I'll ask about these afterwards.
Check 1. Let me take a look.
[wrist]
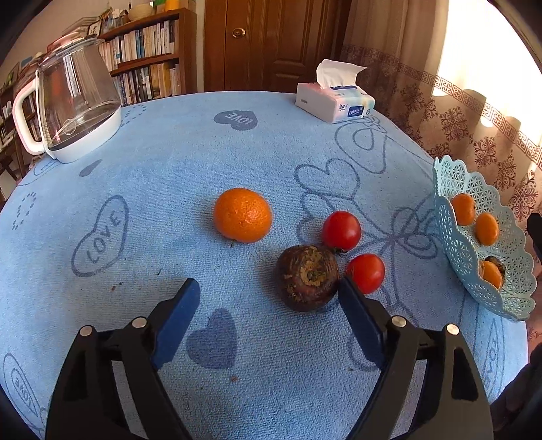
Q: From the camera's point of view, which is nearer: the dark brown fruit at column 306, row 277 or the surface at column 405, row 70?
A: the dark brown fruit at column 306, row 277
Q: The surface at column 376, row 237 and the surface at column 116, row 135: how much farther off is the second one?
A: 0.077 m
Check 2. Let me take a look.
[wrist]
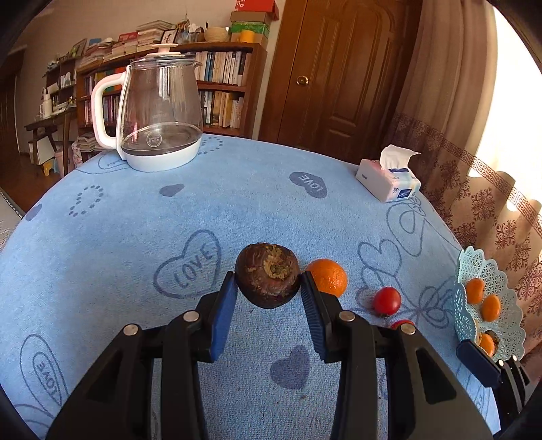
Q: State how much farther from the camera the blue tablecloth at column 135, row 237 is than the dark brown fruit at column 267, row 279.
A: 0.075 m
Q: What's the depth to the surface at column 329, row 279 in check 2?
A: 0.162 m
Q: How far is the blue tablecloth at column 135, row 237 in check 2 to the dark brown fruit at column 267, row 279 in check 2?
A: 0.159 m
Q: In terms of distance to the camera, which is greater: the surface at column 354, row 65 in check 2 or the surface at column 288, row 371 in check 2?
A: the surface at column 354, row 65 in check 2
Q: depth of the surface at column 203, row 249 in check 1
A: 0.141 m
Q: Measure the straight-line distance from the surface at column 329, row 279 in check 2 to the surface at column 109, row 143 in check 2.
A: 0.389 m
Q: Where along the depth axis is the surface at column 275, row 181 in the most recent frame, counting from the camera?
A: 0.321 m
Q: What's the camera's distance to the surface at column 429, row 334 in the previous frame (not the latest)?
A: 0.058 m
